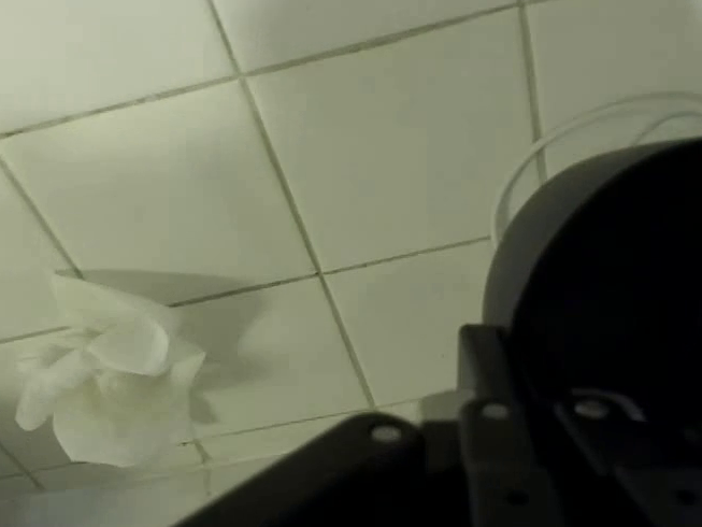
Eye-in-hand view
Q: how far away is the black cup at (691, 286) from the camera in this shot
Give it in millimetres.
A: around 204 mm
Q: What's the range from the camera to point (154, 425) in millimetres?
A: around 407 mm
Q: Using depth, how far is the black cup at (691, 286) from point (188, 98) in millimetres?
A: around 206 mm
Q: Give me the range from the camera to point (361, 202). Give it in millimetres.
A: around 359 mm
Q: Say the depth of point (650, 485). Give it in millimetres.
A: around 99 mm
